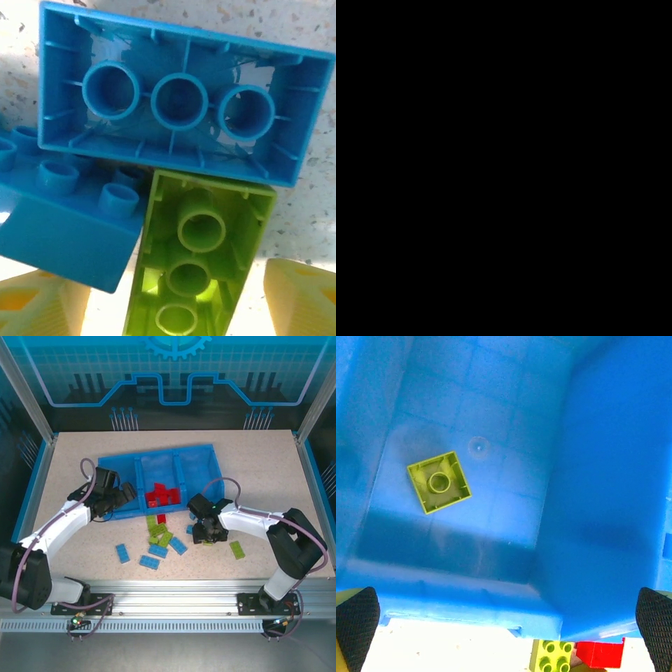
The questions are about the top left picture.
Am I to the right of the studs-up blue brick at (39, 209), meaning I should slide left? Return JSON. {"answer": true}
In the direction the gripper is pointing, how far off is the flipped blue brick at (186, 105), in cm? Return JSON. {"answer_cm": 1.3}
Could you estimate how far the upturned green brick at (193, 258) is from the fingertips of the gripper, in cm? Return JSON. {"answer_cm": 1.7}
